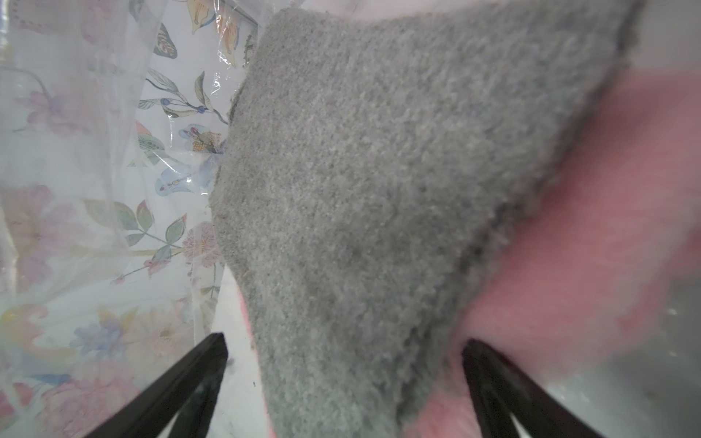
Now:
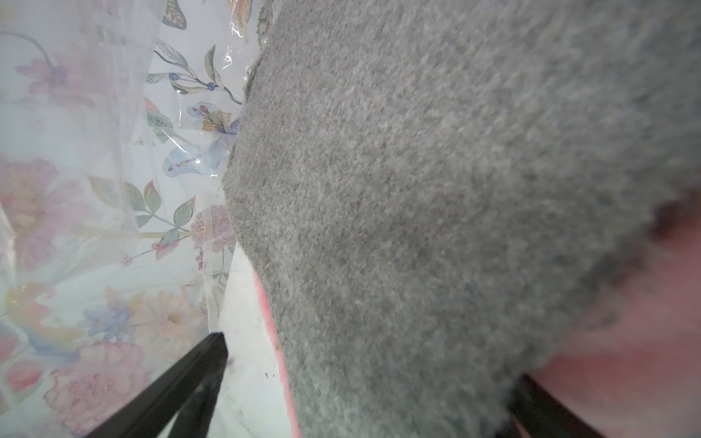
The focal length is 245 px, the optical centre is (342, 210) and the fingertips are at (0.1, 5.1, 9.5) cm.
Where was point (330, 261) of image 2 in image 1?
[292, 265]
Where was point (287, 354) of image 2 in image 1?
[260, 352]
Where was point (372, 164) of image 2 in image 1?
[324, 181]
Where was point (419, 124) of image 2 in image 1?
[356, 148]
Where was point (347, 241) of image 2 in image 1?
[305, 247]
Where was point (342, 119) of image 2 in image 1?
[303, 144]
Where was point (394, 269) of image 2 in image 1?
[337, 267]
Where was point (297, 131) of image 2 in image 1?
[269, 153]
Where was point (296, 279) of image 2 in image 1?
[267, 284]
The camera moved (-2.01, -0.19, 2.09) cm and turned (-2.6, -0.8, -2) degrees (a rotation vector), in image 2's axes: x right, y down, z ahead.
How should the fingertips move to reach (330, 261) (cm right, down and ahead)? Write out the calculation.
In image 1: (292, 265)
Lens distortion: small
Without the rotation = (292, 265) rotated by (2.6, 0.8, 2) degrees = (294, 252)
Disparity in x = 294 − 330 = -36 px
Pixels from centre = 294 − 342 = -48 px
Depth = (focal length × move right − pixels from centre × move ahead) / disparity = (245 × (-2.01) − (-48) × 2.09) / (-36) = (-492.45 − (-100.32)) / (-36) = -392.13 / (-36) = 10.9 cm
Right of the camera ≈ -0.6 cm
Down from the camera ≈ 2.1 cm
From the fingertips = (right, down, depth) − fingertips = (-0.6, 2.1, 10.9) − (0.1, 5.1, 9.5) = (-0.7, -3.0, 1.4) cm
Between the fingers? no
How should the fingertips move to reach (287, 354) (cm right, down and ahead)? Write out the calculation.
In image 1: (260, 352)
Lens distortion: small
Without the rotation = (260, 352) rotated by (2.6, 0.8, 2) degrees = (261, 334)
Disparity in x = 261 − 287 = -26 px
Pixels from centre = 261 − 342 = -81 px
Depth = (focal length × move right − pixels from centre × move ahead) / disparity = (245 × (-2.01) − (-81) × 2.09) / (-26) = (-492.45 − (-169.29)) / (-26) = -323.16 / (-26) = 12.4 cm
Right of the camera ≈ -2.8 cm
Down from the camera ≈ 6.8 cm
From the fingertips = (right, down, depth) − fingertips = (-2.8, 6.8, 12.4) − (0.1, 5.1, 9.5) = (-2.9, 1.7, 2.9) cm
Between the fingers? no
